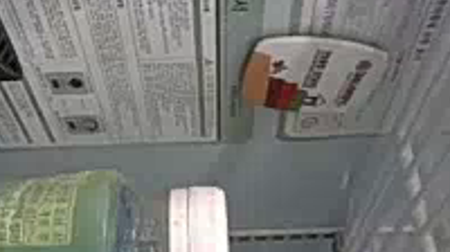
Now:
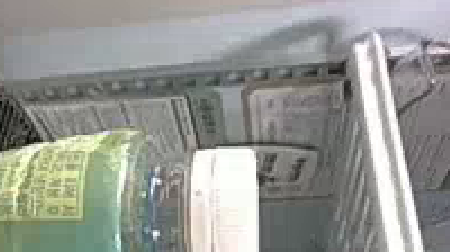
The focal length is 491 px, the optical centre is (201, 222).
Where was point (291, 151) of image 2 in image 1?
[353, 48]
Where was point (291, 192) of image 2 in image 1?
[331, 127]
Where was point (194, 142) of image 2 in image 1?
[213, 27]
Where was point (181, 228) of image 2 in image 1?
moved
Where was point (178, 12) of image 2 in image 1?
out of view
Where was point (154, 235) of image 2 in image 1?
moved
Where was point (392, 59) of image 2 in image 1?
out of view
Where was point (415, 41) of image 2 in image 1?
out of view
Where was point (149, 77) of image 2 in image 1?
out of view
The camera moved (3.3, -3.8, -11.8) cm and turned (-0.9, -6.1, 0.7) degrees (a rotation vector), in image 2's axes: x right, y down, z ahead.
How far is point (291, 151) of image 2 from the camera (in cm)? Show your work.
Same point in image 1: (353, 48)
Lens distortion: small
Without the rotation = (353, 48) rotated by (0.9, 6.1, -0.7) degrees = (411, 30)
Disparity in y = 30 − 151 = -121 px
Pixels from centre = 30 − 222 = -192 px
Depth = (focal length × move down − pixels from centre × move ahead) / disparity = (491 × (-3.8) − (-192) × (-11.8)) / (-121) = (-1865.8 − 2265.6) / (-121) = -4131.4 / (-121) = 34.1 cm
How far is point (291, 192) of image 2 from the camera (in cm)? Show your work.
Same point in image 1: (331, 127)
Lens distortion: small
Without the rotation = (331, 127) rotated by (0.9, 6.1, -0.7) degrees = (388, 114)
Disparity in x = 388 − 291 = 97 px
Pixels from centre = 388 − 201 = 187 px
Depth = (focal length × move right − pixels from centre × move ahead) / disparity = (491 × 3.3 − 187 × (-11.8)) / 97 = (1620.3 − (-2206.6)) / 97 = 3826.9 / 97 = 39.5 cm
